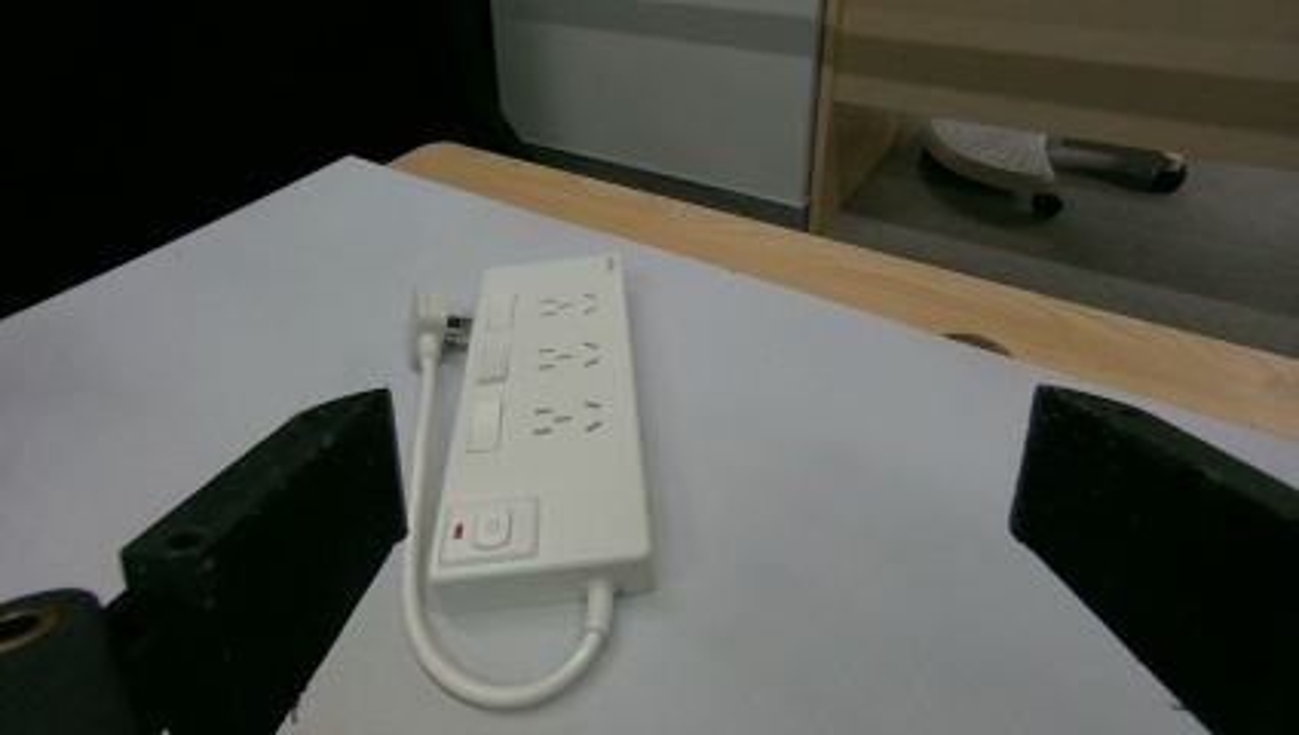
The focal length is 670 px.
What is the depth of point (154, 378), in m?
0.391
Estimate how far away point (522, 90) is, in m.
1.762
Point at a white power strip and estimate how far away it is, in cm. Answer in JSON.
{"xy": [543, 519], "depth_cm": 26.5}
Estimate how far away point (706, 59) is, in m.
1.463
